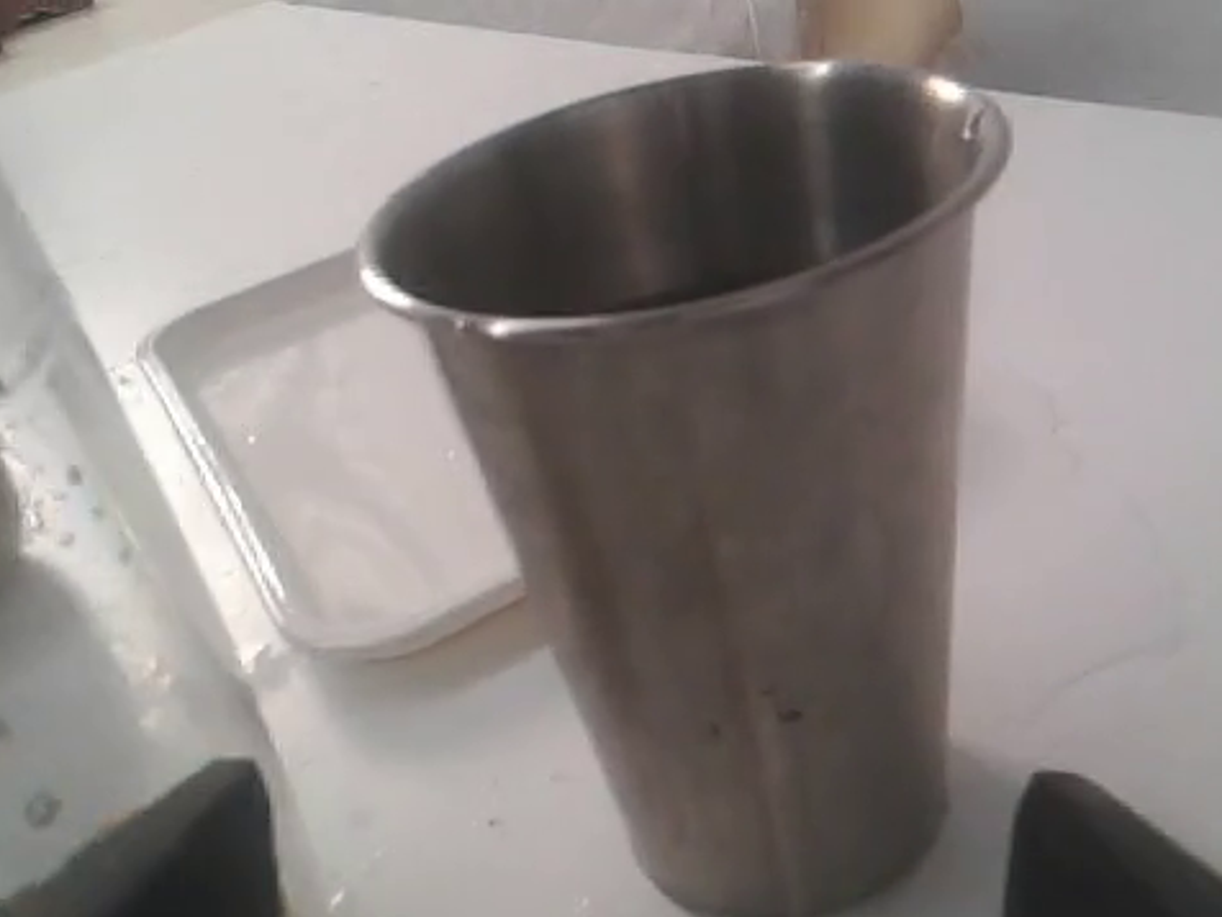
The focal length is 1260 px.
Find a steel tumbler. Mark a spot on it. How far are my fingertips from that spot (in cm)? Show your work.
Where the fingertips would meet: pixel (645, 908), depth ≈ 12.0 cm
Steel tumbler: pixel (709, 507), depth ≈ 14.9 cm
Forward = object depth − fingertip depth = 14.9 − 12.0 = 2.9 cm
Right of the fingertips ≈ 0.8 cm
Down from the fingertips ≈ -3.9 cm
Distance = √(forward² + right² + down²) = √(2.9² + 0.8² + (-3.9)²) = 4.9 cm
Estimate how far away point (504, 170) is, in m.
0.185
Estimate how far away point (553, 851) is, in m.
0.236
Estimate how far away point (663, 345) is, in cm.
13.3
